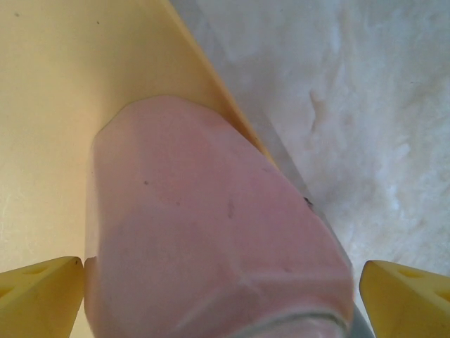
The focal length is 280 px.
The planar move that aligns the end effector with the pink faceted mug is 0.3 centimetres to the left and 3.2 centimetres up.
